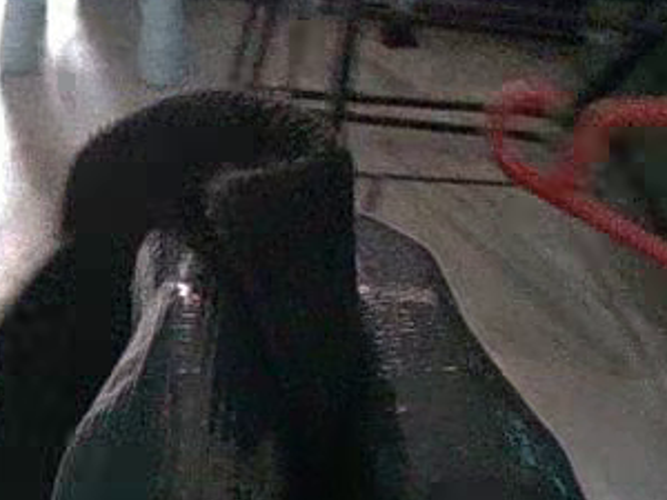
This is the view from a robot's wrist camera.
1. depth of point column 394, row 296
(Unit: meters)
0.07 m
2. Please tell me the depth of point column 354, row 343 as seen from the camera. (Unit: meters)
0.07 m
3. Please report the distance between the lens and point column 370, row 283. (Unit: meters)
0.07 m
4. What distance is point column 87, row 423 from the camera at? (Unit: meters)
0.06 m
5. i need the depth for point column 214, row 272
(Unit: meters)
0.07 m
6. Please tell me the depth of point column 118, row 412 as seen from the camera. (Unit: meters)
0.06 m
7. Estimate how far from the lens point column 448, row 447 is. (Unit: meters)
0.06 m
